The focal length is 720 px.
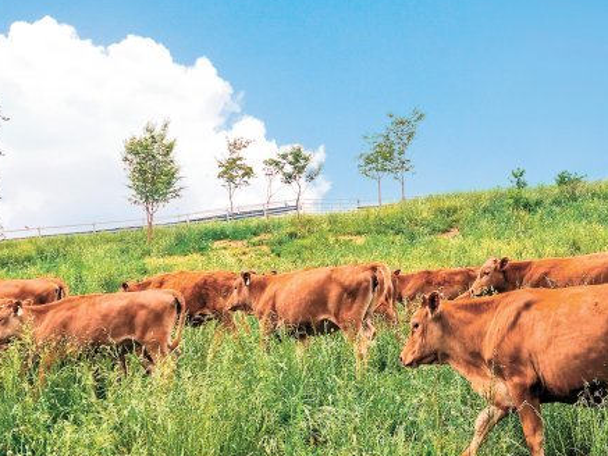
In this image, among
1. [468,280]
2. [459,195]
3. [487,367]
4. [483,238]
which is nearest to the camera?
[487,367]

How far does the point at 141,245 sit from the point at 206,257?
6639 millimetres

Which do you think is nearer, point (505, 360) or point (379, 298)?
point (505, 360)

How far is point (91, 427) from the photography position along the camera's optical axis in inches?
263

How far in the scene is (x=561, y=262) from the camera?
12.5 meters

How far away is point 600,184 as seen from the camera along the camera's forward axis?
38.0 meters

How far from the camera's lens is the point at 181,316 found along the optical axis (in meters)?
10.6

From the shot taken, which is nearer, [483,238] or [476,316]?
[476,316]

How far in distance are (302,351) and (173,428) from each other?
12.9ft

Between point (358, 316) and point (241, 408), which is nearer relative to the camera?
point (241, 408)

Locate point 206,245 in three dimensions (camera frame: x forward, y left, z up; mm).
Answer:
(33675, 4484, -809)

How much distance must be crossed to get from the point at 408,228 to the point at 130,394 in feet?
83.3

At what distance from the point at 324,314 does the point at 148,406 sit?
19.5ft

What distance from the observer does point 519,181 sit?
34961mm

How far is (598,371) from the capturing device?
597 centimetres

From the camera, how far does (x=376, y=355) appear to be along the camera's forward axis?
10.4 m

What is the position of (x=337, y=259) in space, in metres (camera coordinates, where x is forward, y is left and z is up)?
(23.33, -1.11, -1.02)

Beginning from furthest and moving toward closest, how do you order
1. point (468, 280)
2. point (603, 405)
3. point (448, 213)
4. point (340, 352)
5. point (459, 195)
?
point (459, 195) → point (448, 213) → point (468, 280) → point (340, 352) → point (603, 405)

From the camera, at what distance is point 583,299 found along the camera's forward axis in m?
6.25

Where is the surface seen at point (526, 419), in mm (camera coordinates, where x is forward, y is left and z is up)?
(6123, -1927, -1655)

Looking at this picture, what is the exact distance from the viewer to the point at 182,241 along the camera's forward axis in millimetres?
34562

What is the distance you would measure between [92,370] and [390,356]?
398 centimetres

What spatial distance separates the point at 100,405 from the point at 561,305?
4.85 m
